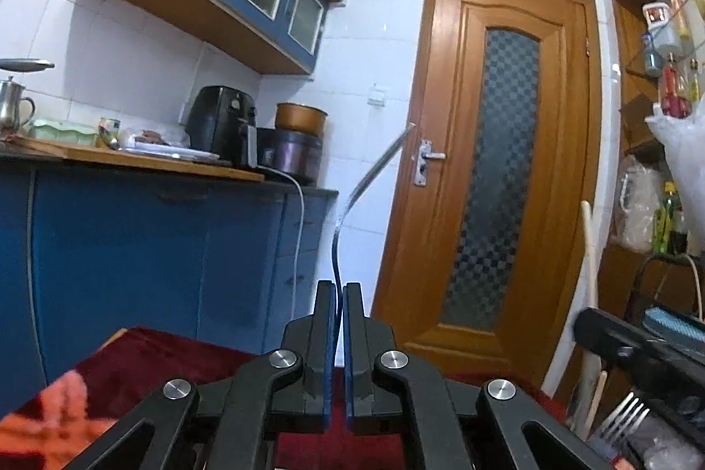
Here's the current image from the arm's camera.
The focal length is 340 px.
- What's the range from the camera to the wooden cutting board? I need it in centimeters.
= 43
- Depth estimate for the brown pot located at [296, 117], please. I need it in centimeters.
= 136
